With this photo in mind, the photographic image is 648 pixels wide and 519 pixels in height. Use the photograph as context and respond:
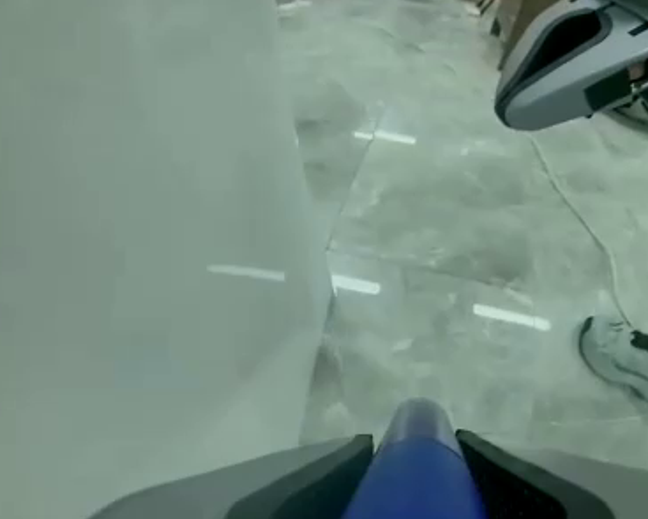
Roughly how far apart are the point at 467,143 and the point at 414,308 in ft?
1.659

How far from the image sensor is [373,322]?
1.382ft

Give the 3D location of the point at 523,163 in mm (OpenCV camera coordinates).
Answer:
(517, -289, 586)

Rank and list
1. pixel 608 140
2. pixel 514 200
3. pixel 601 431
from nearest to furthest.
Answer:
pixel 601 431, pixel 514 200, pixel 608 140

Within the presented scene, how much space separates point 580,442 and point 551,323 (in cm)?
23.0

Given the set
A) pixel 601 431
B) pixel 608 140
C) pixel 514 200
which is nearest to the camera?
pixel 601 431

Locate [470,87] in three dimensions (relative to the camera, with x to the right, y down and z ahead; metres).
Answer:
(0.481, -0.655, 0.812)

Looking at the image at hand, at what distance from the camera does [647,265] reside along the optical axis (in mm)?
380

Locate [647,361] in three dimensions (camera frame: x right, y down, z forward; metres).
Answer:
(0.552, 0.160, 0.223)

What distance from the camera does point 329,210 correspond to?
55.0cm

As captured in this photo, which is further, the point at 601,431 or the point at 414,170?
the point at 414,170

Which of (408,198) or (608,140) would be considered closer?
(408,198)

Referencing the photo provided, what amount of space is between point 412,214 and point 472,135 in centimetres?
37.3

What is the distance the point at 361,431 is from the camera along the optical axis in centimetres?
33.9

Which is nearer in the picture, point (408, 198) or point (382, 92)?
point (408, 198)

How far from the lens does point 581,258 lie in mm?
421

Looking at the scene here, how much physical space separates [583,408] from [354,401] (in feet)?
1.365

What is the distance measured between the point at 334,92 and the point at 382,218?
53.2 cm

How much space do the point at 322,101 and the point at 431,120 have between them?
1.068ft

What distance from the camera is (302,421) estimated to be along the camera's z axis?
14.06 inches

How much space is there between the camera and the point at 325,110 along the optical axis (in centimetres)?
75.2

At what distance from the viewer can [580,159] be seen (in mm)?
593

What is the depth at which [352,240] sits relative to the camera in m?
0.507
